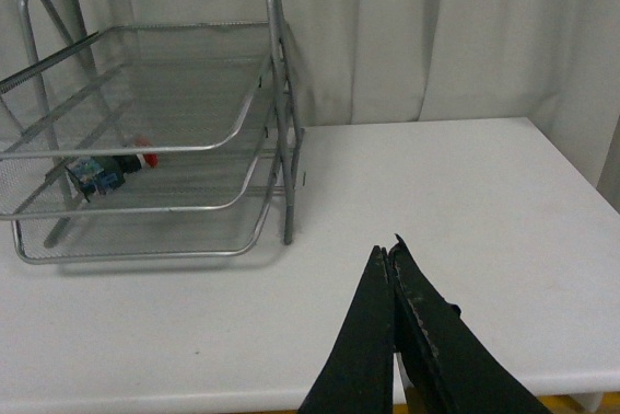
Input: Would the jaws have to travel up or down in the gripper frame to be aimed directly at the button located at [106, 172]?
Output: down
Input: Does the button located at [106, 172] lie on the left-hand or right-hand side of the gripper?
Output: left
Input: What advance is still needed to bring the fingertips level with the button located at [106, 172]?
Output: roughly 29.1 cm
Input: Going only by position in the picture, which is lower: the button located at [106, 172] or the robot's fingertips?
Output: the robot's fingertips
